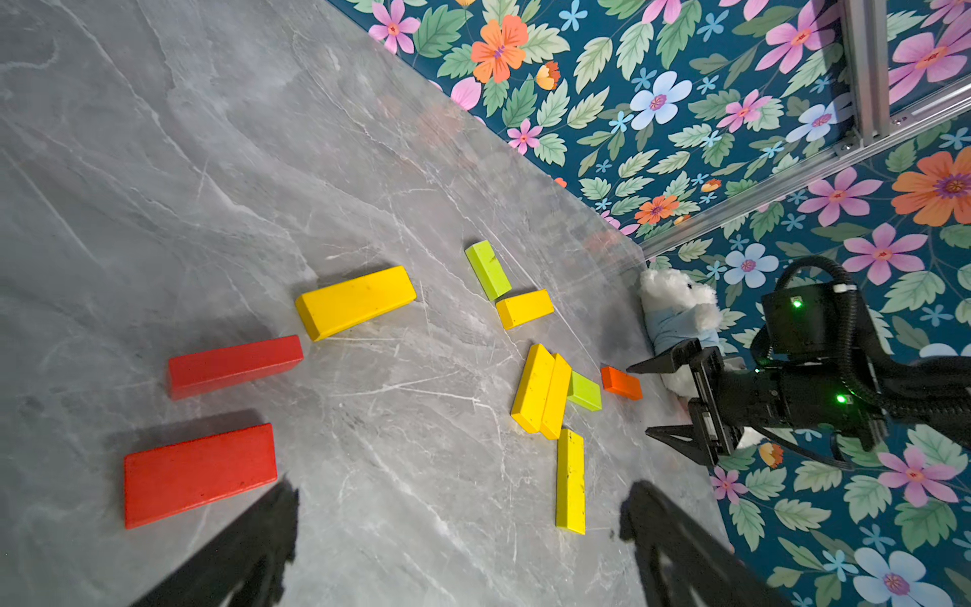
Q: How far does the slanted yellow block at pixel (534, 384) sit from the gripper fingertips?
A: 27.2 centimetres
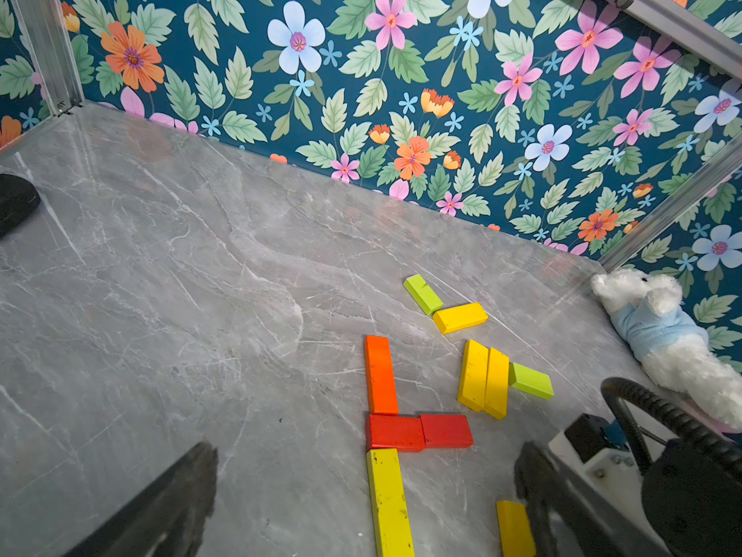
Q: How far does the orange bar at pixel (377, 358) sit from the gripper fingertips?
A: 27.3 centimetres
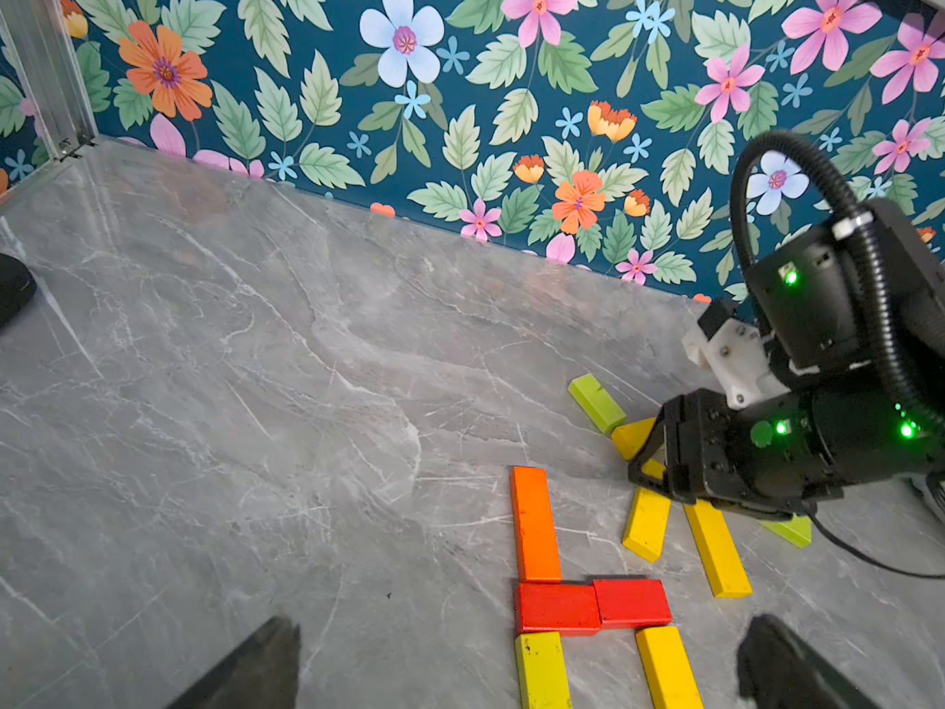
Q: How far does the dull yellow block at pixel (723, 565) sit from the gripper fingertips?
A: 35.5 centimetres
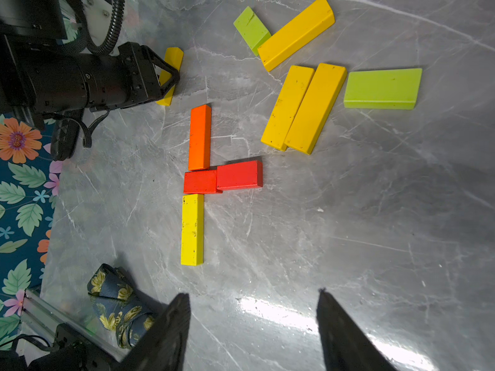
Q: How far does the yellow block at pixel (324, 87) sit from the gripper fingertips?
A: 21.3 centimetres
